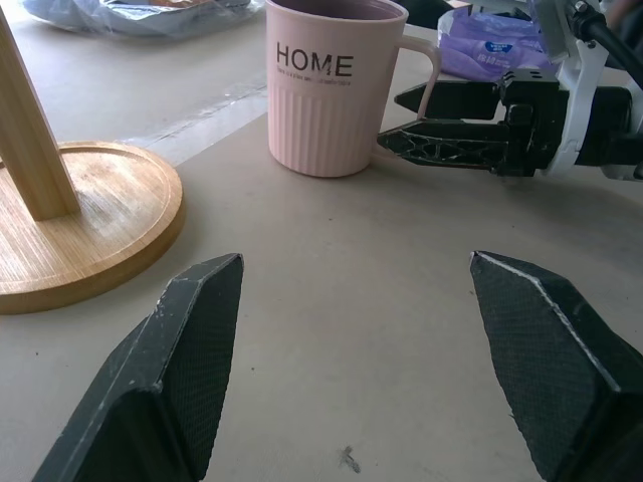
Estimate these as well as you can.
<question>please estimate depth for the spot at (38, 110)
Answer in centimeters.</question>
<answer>17.6 cm</answer>
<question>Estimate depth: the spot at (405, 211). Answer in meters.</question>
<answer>0.242 m</answer>
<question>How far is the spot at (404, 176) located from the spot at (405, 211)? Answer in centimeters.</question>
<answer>4.0 cm</answer>
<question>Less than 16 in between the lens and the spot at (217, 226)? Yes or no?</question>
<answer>Yes</answer>
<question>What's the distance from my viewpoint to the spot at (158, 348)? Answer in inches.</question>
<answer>2.4 in</answer>
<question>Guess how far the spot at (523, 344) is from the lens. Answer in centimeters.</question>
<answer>7.8 cm</answer>
